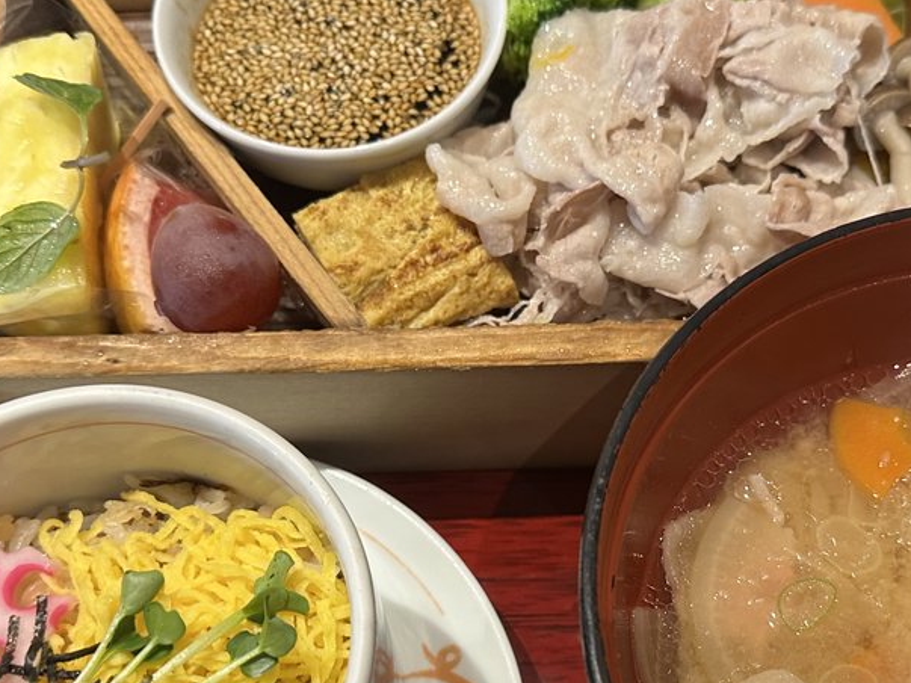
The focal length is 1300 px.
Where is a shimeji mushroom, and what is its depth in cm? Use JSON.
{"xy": [910, 123], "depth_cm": 25.9}
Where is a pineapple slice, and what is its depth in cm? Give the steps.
Pixel: (35, 174)
Edge pixels: (35, 330), (40, 37)
Apparent span = sqrt((40 - 35)^2 + (330 - 37)^2) = 293 px
True span ≈ 5.6 cm
Distance from the camera = focal length * true span / apparent span = 1300 * 5.6 / 293 = 24.8 cm
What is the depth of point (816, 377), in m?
0.223
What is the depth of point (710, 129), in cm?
26.7
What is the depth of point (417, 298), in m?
0.257
